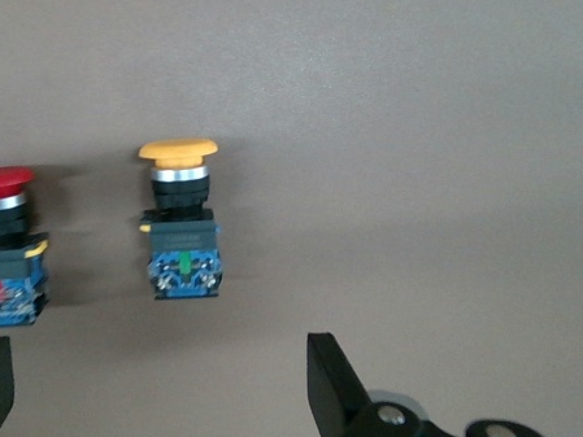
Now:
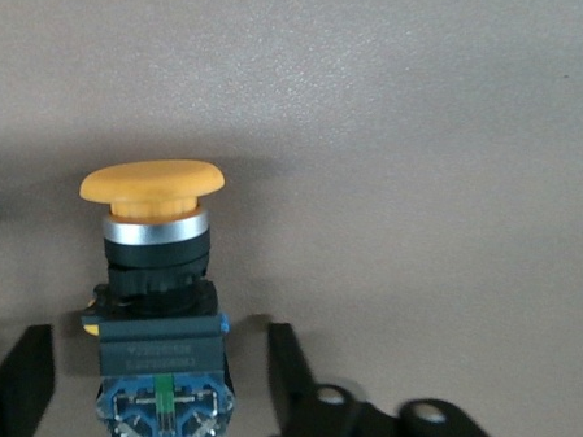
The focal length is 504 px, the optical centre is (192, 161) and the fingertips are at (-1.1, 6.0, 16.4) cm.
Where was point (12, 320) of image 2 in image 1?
[95, 231]
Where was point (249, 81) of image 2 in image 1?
[237, 93]
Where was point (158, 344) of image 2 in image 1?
[182, 235]
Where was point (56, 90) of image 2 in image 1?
[121, 98]
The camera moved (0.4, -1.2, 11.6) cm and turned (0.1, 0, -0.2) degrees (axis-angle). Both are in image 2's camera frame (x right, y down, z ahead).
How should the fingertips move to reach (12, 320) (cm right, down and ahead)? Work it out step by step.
Match in image 1: (95, 231)
Lens distortion: small
Corrected for the turn = (95, 231) rotated by (-0.1, 0, 0.2) degrees = (95, 232)
Shift in y = 232 - 320 = -88 px
Pixels from centre = 232 - 161 = 71 px
Depth = (focal length * move down - pixels from centre * move ahead) / shift = (504 * (-1.2) - 71 * 11.6) / (-88) = (-604.8 - 823.6) / (-88) = -1428.4 / (-88) = 16.2 cm
Right of the camera = (x - centre x) * depth / focal length = (12 - 192) * 16.2 / 504 = -5.8 cm
Down from the camera = (y - centre y) * depth / focal length = (320 - 161) * 16.2 / 504 = 5.1 cm
From the fingertips = (right, down, depth) - fingertips = (-5.8, 5.1, 16.2) - (-1.1, 6.0, 16.4) = (-4.7, -0.9, -0.2) cm
Between the fingers? maybe
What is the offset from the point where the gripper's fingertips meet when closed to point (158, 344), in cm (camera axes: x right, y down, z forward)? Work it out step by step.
Match in image 1: (182, 235)
Lens distortion: small
Corrected for the turn = (182, 235) rotated by (-0.1, 0, 0.2) degrees = (182, 236)
Shift in y = 236 - 344 = -108 px
Pixels from centre = 236 - 161 = 75 px
Depth = (focal length * move down - pixels from centre * move ahead) / shift = (504 * (-1.2) - 75 * 11.6) / (-108) = (-604.8 - 870) / (-108) = -1474.8 / (-108) = 13.7 cm
Right of the camera = (x - centre x) * depth / focal length = (158 - 192) * 13.7 / 504 = -0.9 cm
Down from the camera = (y - centre y) * depth / focal length = (344 - 161) * 13.7 / 504 = 5.0 cm
From the fingertips = (right, down, depth) - fingertips = (-0.9, 5.0, 13.7) - (-1.1, 6.0, 16.4) = (0.2, -1.0, -2.7) cm
Between the fingers? maybe
